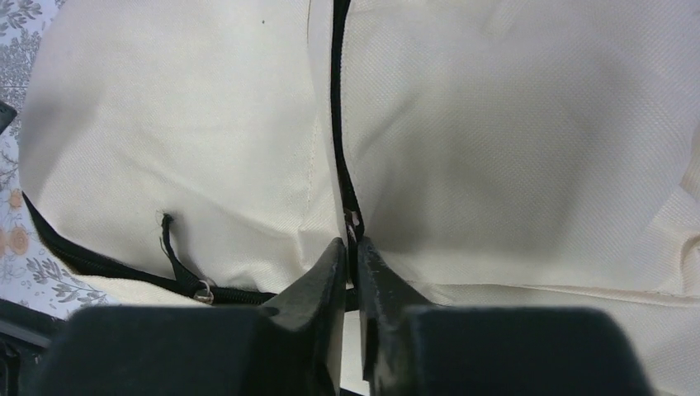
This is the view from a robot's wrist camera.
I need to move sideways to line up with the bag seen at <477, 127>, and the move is 5.4 cm to the right.
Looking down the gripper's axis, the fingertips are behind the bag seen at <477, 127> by 4.1 cm.
